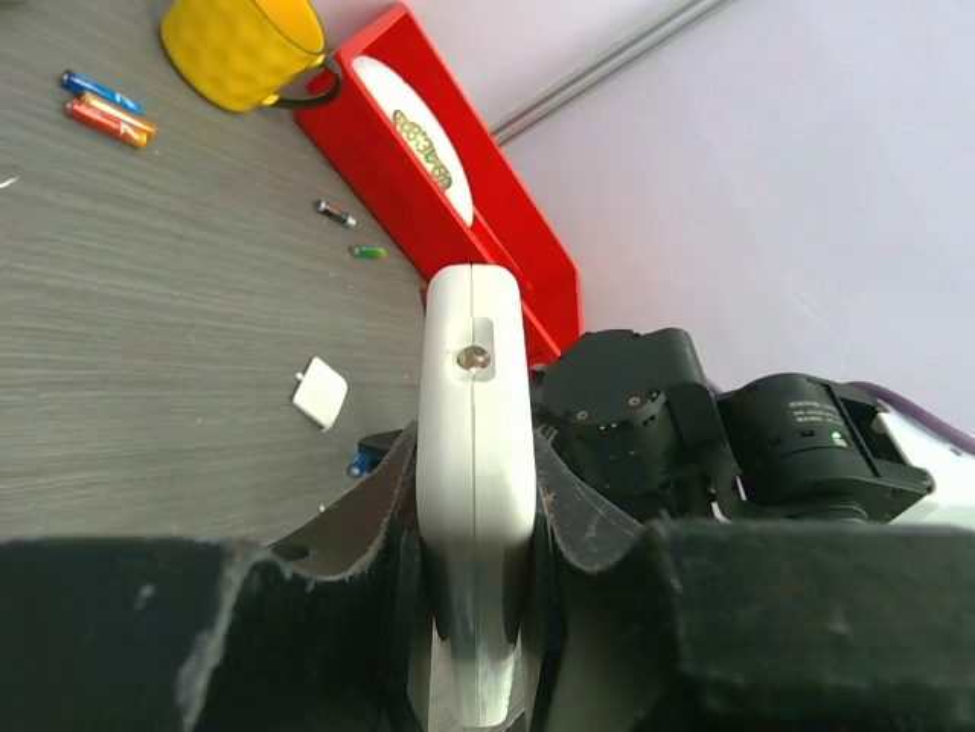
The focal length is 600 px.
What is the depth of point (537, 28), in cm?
81.4
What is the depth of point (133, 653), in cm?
3.0
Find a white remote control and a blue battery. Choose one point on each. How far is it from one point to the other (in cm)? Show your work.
White remote control: pixel (476, 449), depth ≈ 8.8 cm
Blue battery: pixel (72, 80), depth ≈ 34.2 cm
Gap in the image plane ≈ 29.8 cm
Depth gap = 34.2 − 8.8 = 25.4 cm
Distance = √(gap in the image plane² + depth gap²) = √(29.8² + 25.4²) = 39.2 cm
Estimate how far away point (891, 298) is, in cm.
72.2
